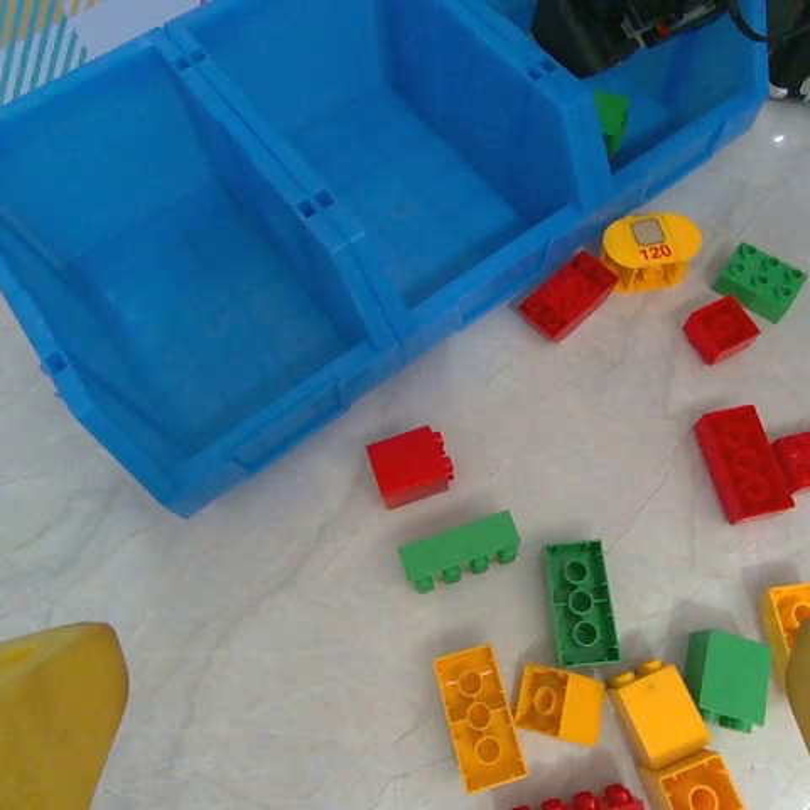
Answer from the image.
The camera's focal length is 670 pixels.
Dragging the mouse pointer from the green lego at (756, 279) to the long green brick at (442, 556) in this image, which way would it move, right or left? Left
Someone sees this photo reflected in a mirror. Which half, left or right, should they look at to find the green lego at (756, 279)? Left
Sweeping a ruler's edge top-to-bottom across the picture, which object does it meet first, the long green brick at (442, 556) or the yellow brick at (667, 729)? The long green brick
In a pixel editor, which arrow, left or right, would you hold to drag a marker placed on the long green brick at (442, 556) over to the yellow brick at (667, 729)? Right
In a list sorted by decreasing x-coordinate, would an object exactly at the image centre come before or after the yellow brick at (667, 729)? After
